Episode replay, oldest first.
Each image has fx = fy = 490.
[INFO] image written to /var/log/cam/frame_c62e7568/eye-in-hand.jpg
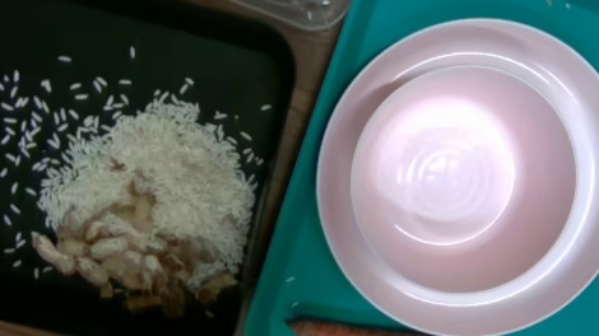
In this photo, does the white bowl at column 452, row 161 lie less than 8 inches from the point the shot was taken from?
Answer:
No
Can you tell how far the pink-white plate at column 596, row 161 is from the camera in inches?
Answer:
Approx. 11.0 inches
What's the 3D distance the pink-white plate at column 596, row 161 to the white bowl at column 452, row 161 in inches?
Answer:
Approx. 3.5 inches
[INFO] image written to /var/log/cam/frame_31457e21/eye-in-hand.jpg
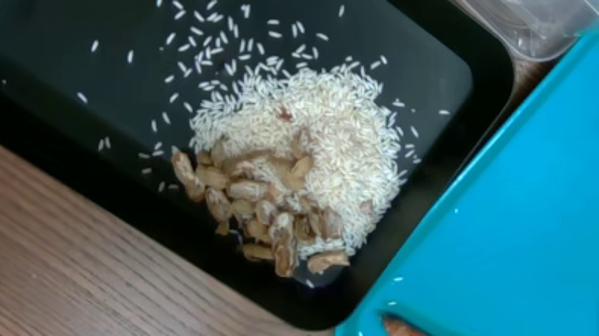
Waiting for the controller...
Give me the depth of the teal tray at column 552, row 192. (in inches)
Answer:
Approx. 11.3 inches
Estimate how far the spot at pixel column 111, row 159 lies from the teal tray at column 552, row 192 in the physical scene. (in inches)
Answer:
Approx. 10.4 inches
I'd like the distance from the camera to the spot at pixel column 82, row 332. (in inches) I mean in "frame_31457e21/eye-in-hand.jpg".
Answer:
Approx. 12.5 inches
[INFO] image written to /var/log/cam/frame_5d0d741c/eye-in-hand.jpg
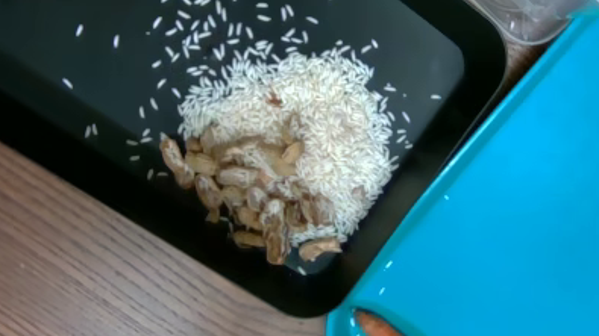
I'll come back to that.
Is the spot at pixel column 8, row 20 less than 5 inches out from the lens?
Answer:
No
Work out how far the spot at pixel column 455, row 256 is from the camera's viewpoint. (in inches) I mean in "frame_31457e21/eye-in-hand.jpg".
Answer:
Approx. 11.6 inches
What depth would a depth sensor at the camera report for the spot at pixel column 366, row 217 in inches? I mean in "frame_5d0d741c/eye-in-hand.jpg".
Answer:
Approx. 11.6 inches
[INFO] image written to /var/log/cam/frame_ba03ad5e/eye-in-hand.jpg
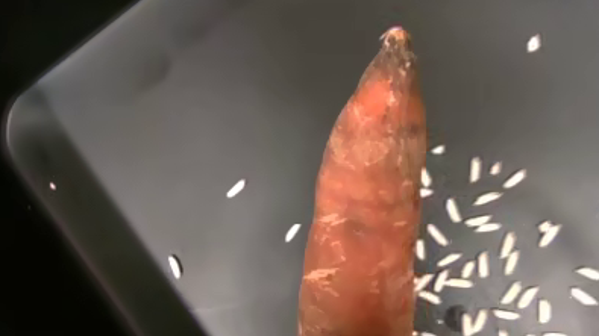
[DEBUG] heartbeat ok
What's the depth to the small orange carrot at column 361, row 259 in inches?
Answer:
Approx. 3.1 inches
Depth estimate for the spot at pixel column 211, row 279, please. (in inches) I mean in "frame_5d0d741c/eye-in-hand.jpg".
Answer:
Approx. 12.1 inches
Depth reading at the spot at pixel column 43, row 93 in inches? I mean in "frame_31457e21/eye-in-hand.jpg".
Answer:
Approx. 11.7 inches
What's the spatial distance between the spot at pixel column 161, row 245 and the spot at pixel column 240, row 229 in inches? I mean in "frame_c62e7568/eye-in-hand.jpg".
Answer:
Approx. 1.8 inches
